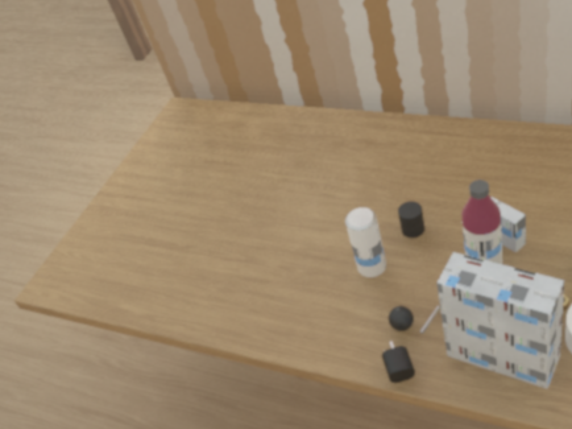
> How far away does the can located at (365,242) sit from the point where this was shot?
121.8 cm
> The box located at (501,318) from the bottle located at (481,225), distance?
19.0 cm
> Could you work out the distance between the charger located at (398,363) and the can located at (365,242)?
22.0 cm
> So how much further back is point (46,388) than the bottle located at (481,225), then?
97.8 cm
> I want to know how far the charger located at (398,363) is from the camera.
110.7 cm
> How far from the camera would you say point (494,367) is?
108.7 cm
